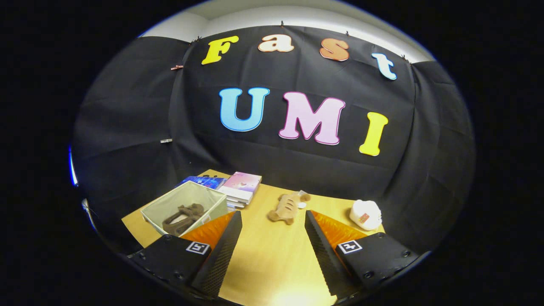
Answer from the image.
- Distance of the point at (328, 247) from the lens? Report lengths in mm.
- 74 mm
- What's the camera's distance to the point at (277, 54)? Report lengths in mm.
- 639 mm
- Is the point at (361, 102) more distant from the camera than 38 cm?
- Yes
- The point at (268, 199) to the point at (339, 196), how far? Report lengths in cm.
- 46.8 cm
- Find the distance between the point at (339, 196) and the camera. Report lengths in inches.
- 31.9 in
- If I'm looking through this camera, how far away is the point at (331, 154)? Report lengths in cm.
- 75.2 cm
